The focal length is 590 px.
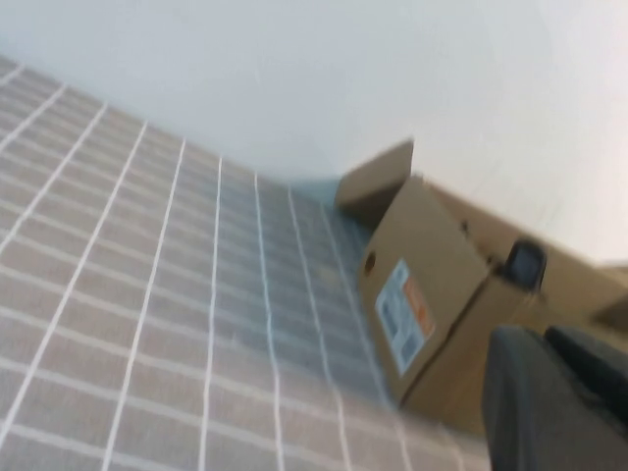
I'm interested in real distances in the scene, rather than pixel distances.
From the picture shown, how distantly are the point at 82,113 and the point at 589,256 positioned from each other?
0.696 metres

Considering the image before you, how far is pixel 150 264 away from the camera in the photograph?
450mm

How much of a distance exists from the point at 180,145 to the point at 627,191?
1.960 feet

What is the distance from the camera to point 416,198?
1.799 feet

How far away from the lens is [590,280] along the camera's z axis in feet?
2.188

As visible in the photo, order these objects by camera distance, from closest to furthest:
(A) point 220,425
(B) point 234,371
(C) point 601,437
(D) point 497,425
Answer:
(C) point 601,437, (D) point 497,425, (A) point 220,425, (B) point 234,371

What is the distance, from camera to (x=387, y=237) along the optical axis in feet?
1.872

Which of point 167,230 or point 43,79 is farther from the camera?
point 43,79

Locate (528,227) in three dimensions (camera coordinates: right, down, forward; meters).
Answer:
(0.300, -0.030, 0.824)

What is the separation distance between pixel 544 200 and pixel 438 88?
0.227 meters

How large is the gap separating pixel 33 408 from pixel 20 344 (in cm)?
4.5

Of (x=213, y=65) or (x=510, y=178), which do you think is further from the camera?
(x=510, y=178)

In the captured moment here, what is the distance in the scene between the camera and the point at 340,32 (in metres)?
0.676

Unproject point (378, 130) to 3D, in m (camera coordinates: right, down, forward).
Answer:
(0.084, -0.146, 0.736)

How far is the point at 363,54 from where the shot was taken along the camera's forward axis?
2.264 ft

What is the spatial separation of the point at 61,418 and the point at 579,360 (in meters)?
0.267

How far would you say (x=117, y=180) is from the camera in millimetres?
540

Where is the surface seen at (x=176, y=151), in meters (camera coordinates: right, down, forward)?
(-0.151, -0.109, 0.669)

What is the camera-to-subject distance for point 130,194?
52.9 cm

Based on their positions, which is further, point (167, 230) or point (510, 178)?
point (510, 178)

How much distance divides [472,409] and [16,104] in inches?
19.36

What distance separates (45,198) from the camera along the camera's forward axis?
45.6 cm

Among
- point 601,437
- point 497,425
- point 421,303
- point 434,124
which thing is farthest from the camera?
point 434,124
